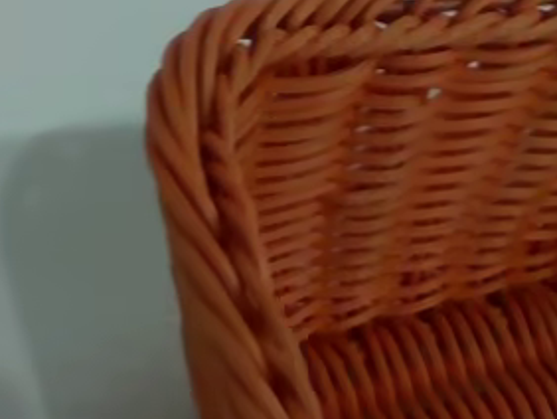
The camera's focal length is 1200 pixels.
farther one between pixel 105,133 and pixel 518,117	pixel 105,133
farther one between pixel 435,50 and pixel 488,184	pixel 488,184
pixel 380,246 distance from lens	32.8 centimeters
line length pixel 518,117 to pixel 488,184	2.4 centimeters
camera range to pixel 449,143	30.8 centimeters
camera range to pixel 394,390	33.7 centimeters
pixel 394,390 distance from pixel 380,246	4.2 centimeters
